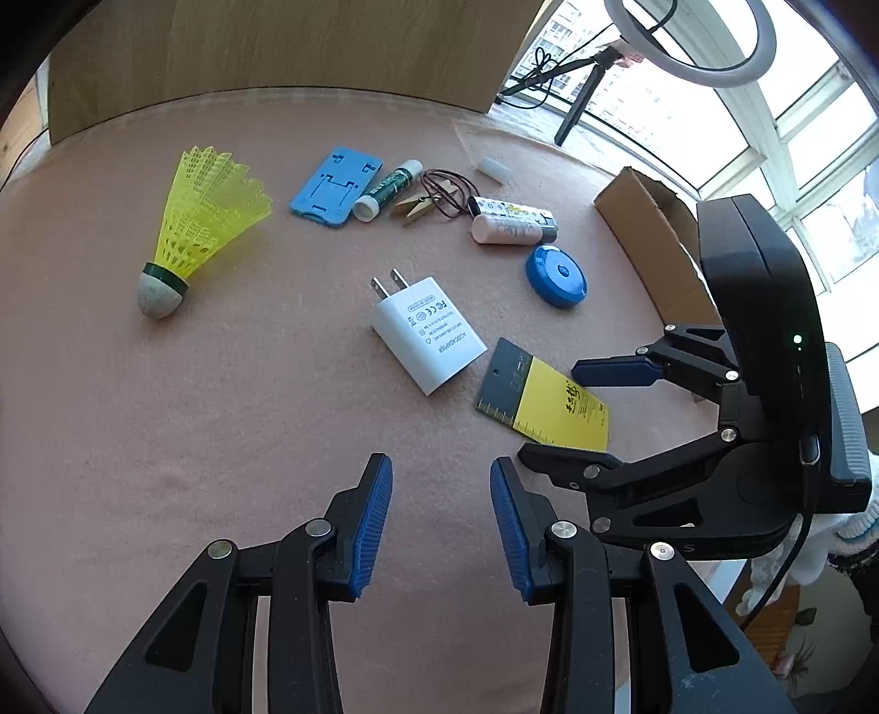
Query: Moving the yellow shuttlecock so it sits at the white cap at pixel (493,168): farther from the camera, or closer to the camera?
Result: farther
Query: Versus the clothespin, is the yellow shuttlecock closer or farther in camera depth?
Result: closer
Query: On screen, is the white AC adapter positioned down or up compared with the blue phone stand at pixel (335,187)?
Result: down
